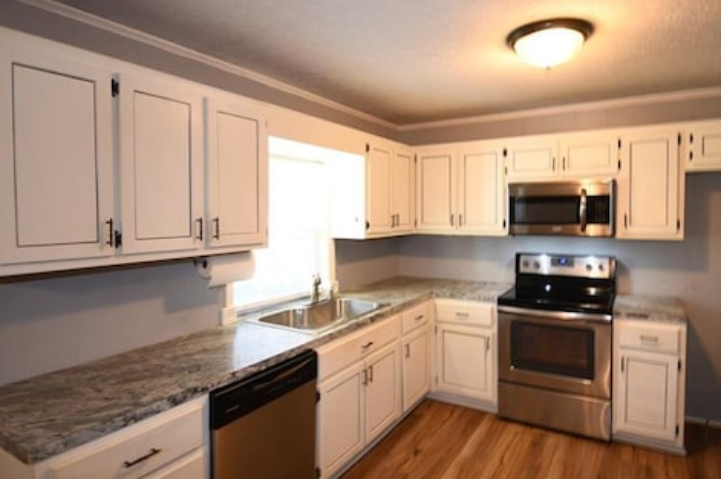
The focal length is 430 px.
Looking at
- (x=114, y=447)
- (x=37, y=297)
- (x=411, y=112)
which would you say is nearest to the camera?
(x=114, y=447)

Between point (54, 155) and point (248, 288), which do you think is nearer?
point (54, 155)

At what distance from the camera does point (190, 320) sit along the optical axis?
2.43 m

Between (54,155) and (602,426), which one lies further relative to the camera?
(602,426)

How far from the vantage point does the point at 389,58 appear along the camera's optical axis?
8.03 feet

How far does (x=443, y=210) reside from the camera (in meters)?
3.72

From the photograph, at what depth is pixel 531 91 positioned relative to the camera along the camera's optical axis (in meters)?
3.03

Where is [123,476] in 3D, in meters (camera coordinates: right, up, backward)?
(-0.79, -0.80, -1.56)

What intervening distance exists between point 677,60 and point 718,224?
4.32ft

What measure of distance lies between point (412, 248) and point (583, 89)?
6.86 feet

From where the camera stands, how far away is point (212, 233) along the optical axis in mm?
2130

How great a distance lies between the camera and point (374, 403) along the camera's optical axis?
283cm

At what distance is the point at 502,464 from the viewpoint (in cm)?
267

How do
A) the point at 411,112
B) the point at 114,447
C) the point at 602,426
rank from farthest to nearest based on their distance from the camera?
the point at 411,112 > the point at 602,426 > the point at 114,447

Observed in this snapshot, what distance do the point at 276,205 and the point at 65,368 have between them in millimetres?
1481

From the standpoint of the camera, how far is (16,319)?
184 centimetres

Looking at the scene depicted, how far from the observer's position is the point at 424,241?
13.8ft

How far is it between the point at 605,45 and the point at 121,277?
2.72 metres

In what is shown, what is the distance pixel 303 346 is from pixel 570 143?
2417 millimetres

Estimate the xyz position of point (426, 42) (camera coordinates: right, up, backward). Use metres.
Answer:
(0.35, 1.03, -2.19)

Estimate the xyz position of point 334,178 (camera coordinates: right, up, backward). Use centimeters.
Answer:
(-18, 48, -336)

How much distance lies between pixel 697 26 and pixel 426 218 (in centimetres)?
231

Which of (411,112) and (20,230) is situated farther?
(411,112)
